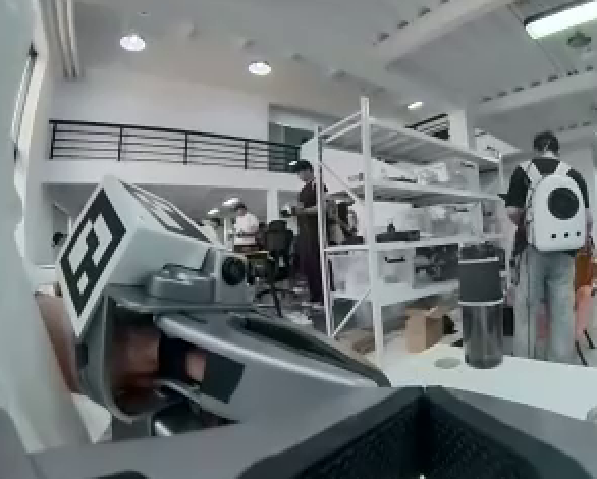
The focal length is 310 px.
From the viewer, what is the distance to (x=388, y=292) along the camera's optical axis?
2.096 meters

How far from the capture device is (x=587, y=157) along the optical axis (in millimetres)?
3426

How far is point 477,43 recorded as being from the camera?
2.395 m

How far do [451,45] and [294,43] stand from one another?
154.9 cm

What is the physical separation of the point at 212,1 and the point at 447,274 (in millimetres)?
3008

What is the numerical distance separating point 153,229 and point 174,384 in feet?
0.253

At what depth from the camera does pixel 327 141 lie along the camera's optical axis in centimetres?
248.1

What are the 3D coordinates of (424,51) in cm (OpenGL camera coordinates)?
(115.7, 197.7, -271.8)

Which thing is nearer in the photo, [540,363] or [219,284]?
[219,284]

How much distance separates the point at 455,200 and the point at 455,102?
1533 mm

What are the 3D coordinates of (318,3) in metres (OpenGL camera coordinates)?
(0.018, 1.902, -2.222)

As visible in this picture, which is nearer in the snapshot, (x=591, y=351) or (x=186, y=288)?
(x=186, y=288)

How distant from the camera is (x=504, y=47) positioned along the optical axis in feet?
7.649

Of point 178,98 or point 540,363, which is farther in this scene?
point 178,98

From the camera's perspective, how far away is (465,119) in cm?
340.5

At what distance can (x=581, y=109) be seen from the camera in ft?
10.064

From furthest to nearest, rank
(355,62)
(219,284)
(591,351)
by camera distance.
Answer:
(355,62)
(591,351)
(219,284)

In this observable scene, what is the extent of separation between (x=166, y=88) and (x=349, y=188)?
7.072 m

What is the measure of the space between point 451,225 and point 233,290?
273.0 cm

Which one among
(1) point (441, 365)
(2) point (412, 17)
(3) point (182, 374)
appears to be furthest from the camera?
(2) point (412, 17)

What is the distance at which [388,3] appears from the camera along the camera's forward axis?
211.6 cm

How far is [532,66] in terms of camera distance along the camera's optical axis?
249.8cm

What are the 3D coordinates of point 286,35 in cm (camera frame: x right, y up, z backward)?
(-21.6, 171.5, -247.4)
